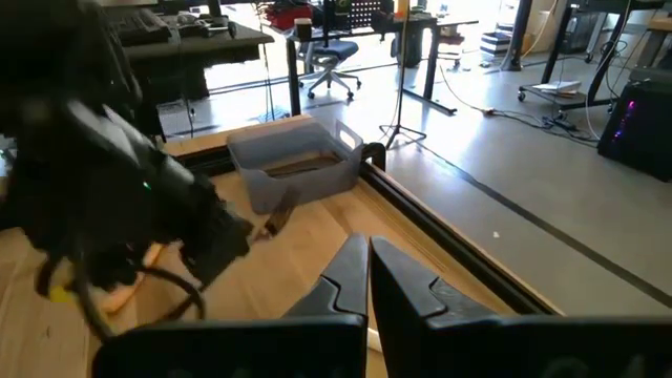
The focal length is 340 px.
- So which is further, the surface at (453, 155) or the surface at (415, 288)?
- the surface at (453, 155)
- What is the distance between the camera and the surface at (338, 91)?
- 359 centimetres
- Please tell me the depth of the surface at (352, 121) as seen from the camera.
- 296 centimetres
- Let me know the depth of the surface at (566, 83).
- 320 centimetres
